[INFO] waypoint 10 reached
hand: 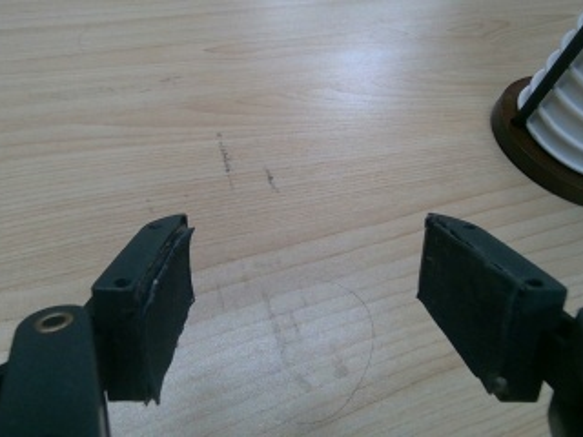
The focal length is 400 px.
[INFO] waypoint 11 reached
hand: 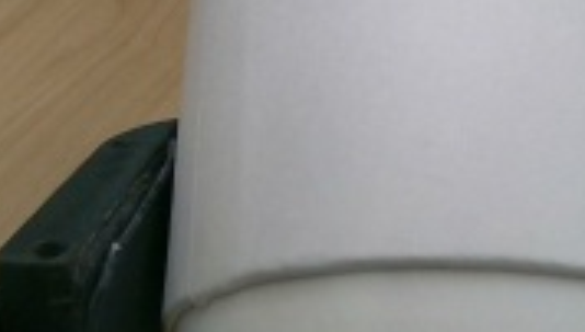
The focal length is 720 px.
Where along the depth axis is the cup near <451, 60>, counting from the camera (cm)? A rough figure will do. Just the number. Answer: 6
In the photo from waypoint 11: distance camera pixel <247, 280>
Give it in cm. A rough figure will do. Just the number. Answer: 6
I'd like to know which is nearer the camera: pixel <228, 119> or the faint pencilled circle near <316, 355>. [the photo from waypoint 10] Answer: faint pencilled circle near <316, 355>
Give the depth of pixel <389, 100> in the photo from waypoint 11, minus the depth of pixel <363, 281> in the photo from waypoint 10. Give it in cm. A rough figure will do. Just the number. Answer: -12
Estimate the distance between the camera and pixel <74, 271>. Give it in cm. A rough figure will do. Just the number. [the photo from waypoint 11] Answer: 7
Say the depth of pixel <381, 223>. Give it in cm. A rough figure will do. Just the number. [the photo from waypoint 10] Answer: 21
